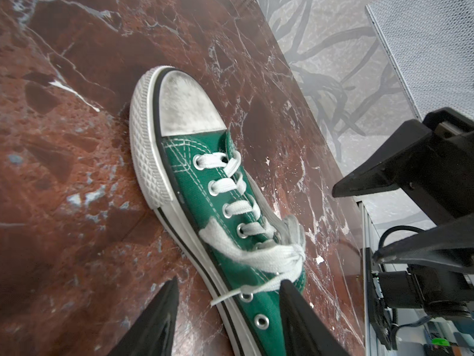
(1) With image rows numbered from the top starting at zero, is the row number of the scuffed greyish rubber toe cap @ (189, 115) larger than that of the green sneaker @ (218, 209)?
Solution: no
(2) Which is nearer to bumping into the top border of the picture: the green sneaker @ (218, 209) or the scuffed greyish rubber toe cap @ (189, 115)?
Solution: the scuffed greyish rubber toe cap
